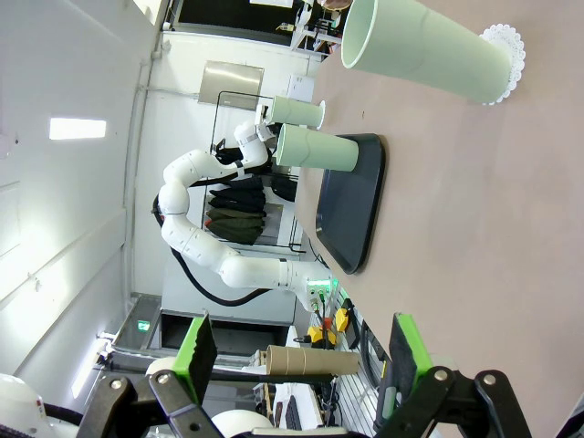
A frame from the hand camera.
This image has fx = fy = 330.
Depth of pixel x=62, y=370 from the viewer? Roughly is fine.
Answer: 95in.
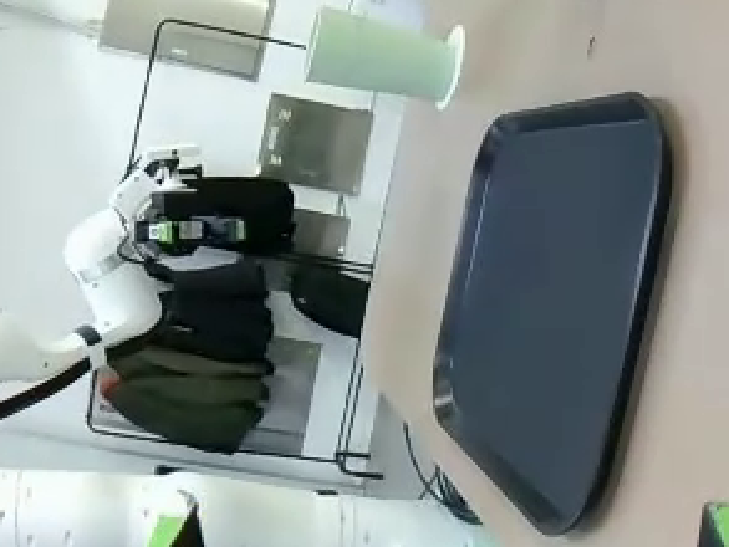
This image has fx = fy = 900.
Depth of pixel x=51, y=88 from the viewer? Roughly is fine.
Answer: 162in.
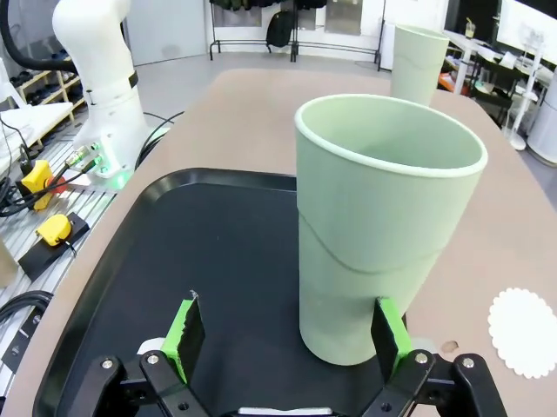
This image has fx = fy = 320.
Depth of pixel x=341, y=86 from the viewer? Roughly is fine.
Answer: 23in.
